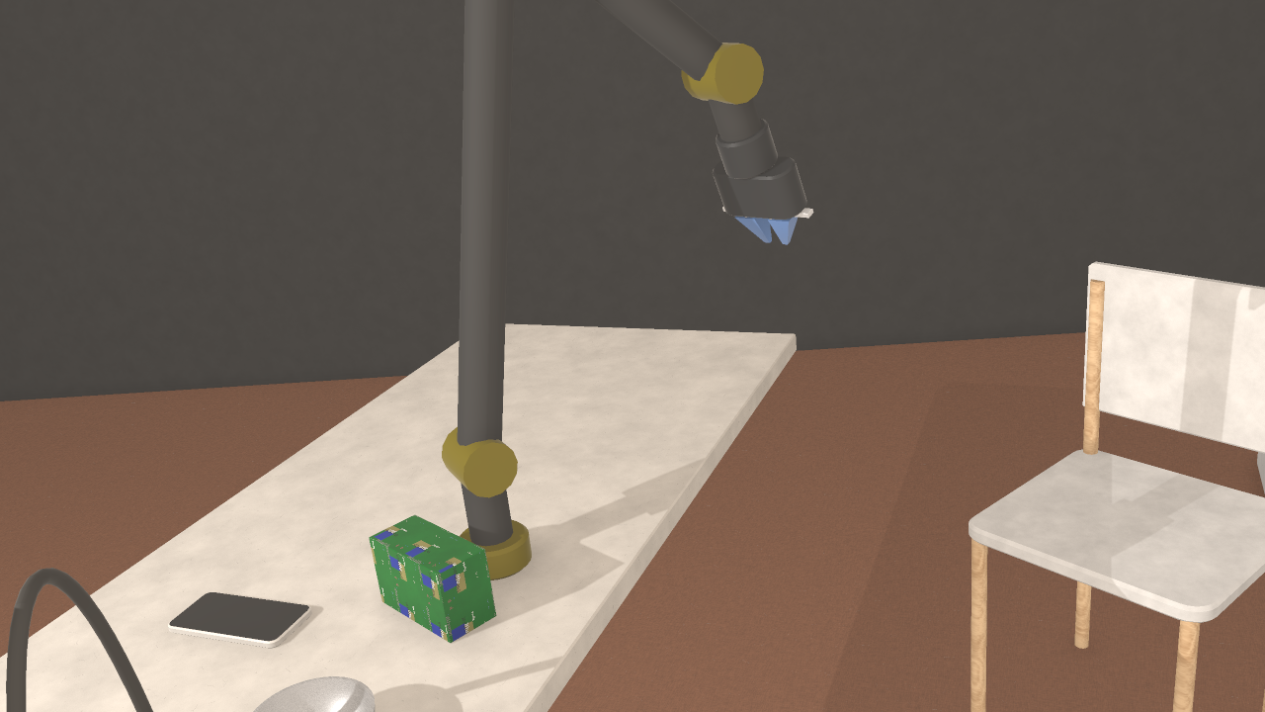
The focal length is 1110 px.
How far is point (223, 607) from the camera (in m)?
1.18
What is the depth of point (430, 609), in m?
1.10
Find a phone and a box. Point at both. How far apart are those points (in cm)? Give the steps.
Phone: pixel (240, 619), depth: about 115.4 cm
Box: pixel (433, 577), depth: about 106.8 cm
Gap in the image plane: about 22.4 cm
Depth gap = 115.4 - 106.8 = 8.6 cm
Total distance = sqrt(gap in the image plane^2 + depth gap^2) = sqrt(22.4^2 + 8.6^2) = 24.0 cm
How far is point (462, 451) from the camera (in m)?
1.15
